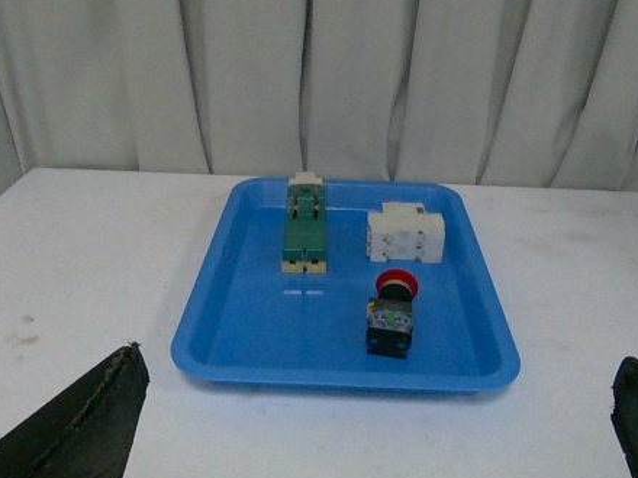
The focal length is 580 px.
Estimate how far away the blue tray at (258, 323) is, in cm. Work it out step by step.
Physical size ≈ 25.5 cm
Opposite edges: (197, 278), (493, 291)
Size in pixels = √((493 - 197)² + (291 - 278)²) = 296 px
Depth = focal length × physical size / size in pixels = 580 × 25.5 / 296 = 50.0 cm
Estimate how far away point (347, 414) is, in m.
0.421
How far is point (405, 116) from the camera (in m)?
0.689
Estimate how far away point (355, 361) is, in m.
0.465
